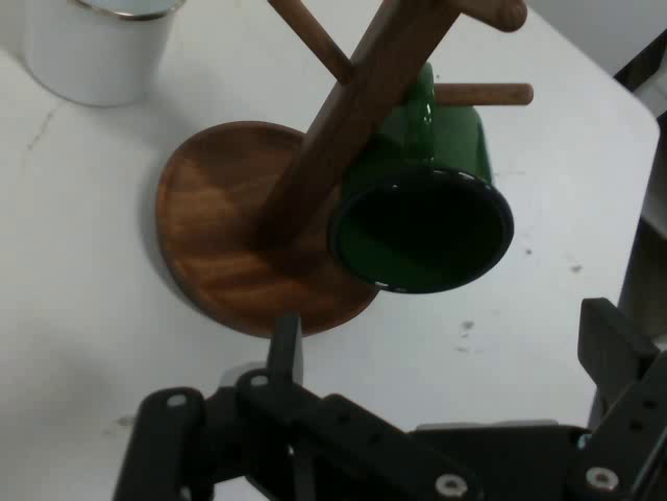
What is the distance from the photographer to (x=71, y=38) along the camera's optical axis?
1.122 feet

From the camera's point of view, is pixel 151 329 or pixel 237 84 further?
pixel 237 84

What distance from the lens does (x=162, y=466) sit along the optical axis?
0.108 meters

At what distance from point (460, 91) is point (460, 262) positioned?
0.098m

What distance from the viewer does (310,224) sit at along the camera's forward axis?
1.323ft

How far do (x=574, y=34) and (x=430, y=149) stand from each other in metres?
0.943

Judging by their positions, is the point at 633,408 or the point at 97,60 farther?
the point at 97,60

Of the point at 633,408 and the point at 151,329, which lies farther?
the point at 151,329

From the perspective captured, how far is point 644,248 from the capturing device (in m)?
1.741

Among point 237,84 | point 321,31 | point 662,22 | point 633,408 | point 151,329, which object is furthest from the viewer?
point 662,22

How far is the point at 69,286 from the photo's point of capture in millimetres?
328

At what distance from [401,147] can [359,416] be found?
203mm

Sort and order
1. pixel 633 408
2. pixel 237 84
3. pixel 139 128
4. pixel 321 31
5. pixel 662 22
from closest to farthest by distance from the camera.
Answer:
1. pixel 633 408
2. pixel 321 31
3. pixel 139 128
4. pixel 237 84
5. pixel 662 22

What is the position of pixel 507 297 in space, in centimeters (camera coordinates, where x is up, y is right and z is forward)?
(-3.6, 13.0, 47.7)

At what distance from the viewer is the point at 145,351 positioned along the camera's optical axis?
1.082 feet

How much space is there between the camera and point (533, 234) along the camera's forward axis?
1.721ft

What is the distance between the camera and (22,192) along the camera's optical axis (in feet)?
1.116

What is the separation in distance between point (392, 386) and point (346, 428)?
28.6 cm

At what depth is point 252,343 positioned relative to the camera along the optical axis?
35.9cm

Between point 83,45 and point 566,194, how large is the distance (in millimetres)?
416

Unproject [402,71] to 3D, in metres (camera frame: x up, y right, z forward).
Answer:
(0.076, 0.029, 0.270)

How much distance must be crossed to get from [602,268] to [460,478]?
19.54 inches

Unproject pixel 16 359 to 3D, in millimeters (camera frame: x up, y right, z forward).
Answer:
(-52, -149, 298)
